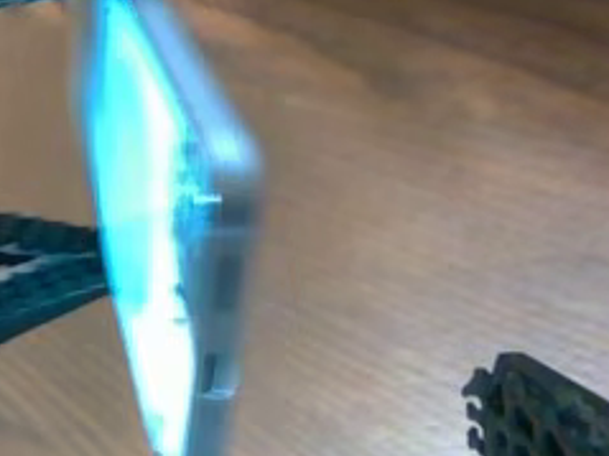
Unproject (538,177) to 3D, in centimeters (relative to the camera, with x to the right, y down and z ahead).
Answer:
(6.5, -1.6, 26.0)

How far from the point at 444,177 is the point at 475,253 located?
0.084ft

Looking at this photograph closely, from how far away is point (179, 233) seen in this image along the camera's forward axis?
0.117 m

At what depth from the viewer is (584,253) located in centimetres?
25.2

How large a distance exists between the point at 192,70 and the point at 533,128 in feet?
0.534

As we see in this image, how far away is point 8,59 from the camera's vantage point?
39.8cm

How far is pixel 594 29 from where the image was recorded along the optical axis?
0.836 ft

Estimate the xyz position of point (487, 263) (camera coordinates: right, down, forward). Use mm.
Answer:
(52, 10, 266)

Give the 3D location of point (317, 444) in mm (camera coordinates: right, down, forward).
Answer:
(2, 71, 291)

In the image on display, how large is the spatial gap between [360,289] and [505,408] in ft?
0.622

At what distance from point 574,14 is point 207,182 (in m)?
0.187

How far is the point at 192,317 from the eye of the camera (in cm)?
11.3

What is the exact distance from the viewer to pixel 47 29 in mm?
384

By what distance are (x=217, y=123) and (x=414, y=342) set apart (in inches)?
7.06

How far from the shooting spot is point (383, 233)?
11.19 inches

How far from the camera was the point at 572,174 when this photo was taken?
0.838 feet

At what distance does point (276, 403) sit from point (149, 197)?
0.177 m

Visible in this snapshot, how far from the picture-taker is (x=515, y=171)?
263 millimetres
